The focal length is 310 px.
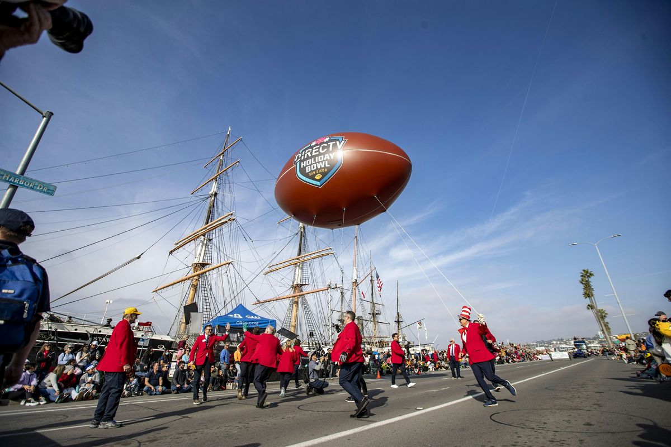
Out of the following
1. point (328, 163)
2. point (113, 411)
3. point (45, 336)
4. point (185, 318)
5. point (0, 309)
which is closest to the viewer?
point (0, 309)

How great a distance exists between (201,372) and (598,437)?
7657 mm

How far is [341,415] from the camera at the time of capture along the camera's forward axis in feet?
17.6

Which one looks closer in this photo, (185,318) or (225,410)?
(225,410)

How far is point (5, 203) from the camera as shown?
5605 millimetres

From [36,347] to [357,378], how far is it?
2107cm

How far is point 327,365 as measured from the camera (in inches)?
694

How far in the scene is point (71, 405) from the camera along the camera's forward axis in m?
7.28

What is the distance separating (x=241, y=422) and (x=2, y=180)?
594 centimetres

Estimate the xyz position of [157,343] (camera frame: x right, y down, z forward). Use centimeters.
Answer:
(-1518, 1027, 2659)

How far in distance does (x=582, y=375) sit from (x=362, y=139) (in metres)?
14.3

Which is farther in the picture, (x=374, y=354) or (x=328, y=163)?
(x=374, y=354)

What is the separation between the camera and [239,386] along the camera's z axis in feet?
26.1

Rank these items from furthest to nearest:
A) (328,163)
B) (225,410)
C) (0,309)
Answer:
1. (328,163)
2. (225,410)
3. (0,309)

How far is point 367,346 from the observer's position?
54500 millimetres

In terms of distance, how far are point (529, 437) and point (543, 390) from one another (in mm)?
6498

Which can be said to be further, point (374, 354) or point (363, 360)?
point (374, 354)

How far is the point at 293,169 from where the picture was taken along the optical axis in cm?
1077

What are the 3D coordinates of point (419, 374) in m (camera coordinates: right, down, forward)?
(5.82, 10.54, 21.73)

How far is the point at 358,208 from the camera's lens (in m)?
10.9

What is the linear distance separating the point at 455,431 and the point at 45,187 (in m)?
8.34

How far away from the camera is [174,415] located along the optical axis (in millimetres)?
5605

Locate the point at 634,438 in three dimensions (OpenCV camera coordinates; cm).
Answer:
(326, 235, 340)
